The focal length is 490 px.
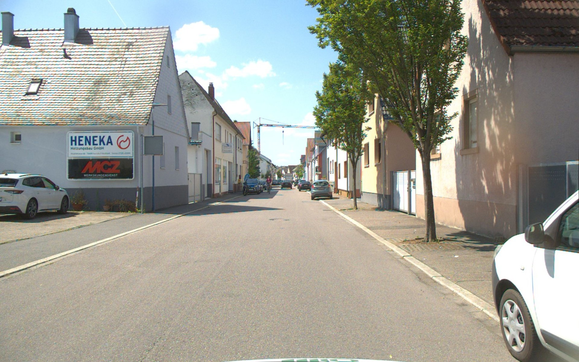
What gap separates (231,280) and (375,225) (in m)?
9.59

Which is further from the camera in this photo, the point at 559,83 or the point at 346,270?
the point at 559,83

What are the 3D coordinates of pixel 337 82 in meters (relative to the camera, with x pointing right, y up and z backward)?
(2.16, 4.54, -24.24)

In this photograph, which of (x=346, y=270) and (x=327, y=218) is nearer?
(x=346, y=270)

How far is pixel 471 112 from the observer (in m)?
13.4

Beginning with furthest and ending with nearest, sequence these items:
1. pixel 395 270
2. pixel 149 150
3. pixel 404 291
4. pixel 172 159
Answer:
pixel 172 159
pixel 149 150
pixel 395 270
pixel 404 291

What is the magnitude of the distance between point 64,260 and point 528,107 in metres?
10.3

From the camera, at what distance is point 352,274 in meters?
8.01

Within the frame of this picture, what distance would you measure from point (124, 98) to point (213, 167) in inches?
671

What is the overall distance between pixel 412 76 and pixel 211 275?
6474 mm

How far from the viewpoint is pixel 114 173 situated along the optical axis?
22.3 m

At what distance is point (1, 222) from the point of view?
17001 mm

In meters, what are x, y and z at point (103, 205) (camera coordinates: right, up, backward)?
(-8.83, -1.22, -22.50)

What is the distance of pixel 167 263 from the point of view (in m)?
8.94

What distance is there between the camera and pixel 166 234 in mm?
13954

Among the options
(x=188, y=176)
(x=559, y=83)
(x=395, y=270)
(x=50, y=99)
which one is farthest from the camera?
(x=188, y=176)

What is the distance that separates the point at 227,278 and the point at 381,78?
6.81 meters

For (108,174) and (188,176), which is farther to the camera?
(188,176)

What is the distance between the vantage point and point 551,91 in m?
10.8

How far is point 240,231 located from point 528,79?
8471 mm

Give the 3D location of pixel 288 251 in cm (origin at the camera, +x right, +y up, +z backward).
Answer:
(-13, -149, -1032)

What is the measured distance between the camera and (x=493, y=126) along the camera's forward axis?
11896 mm

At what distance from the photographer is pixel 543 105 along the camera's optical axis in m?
10.8
